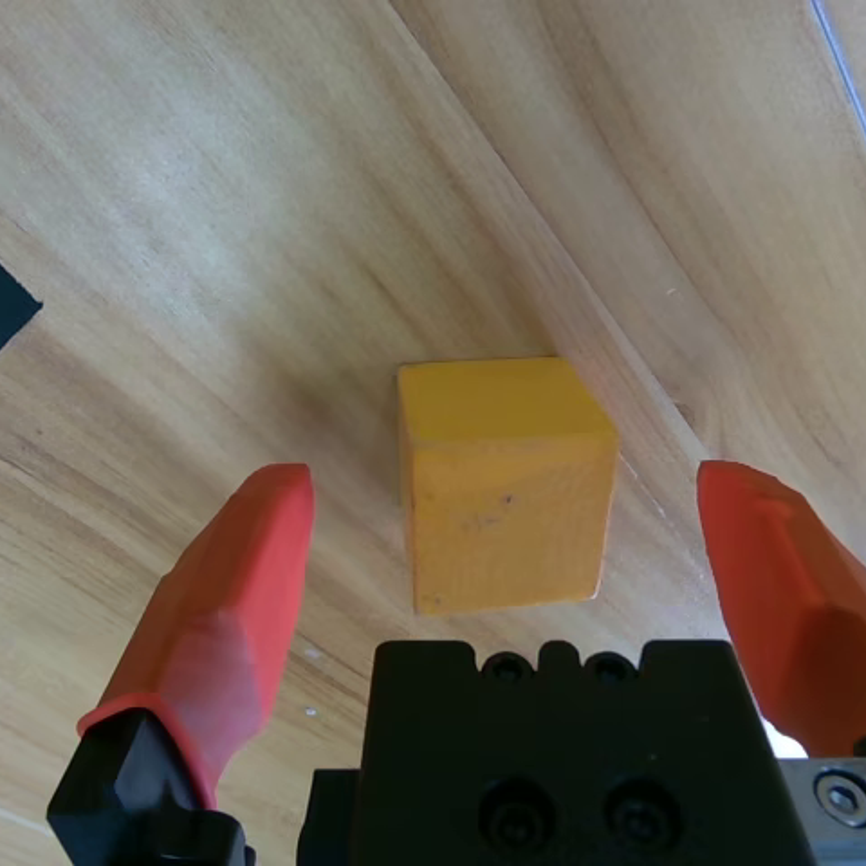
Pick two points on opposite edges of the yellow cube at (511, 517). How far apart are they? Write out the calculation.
Actual size ≈ 5.3 cm
Edge pixels: (504, 359), (515, 604)
Apparent size = sqrt((515 - 504)^2 + (604 - 359)^2) = 245 px
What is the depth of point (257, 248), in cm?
14.0
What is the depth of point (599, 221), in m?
0.151
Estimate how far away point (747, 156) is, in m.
0.150
